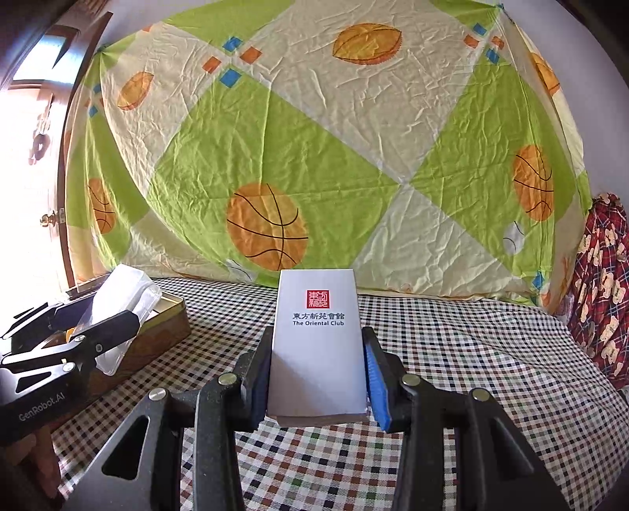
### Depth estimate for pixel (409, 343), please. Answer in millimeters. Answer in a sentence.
Pixel (409, 343) has a depth from the camera of 300 mm.

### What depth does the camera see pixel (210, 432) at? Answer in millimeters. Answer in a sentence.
The depth of pixel (210, 432) is 50 mm.

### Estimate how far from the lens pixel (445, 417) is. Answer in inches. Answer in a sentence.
The camera is separated from pixel (445, 417) by 2.4 in.

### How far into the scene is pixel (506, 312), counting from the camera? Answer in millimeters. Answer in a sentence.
Pixel (506, 312) lies at roughly 326 mm from the camera.

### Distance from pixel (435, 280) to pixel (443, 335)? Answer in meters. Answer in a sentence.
The distance separating pixel (443, 335) and pixel (435, 280) is roughly 0.127 m.

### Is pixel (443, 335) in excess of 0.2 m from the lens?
Yes

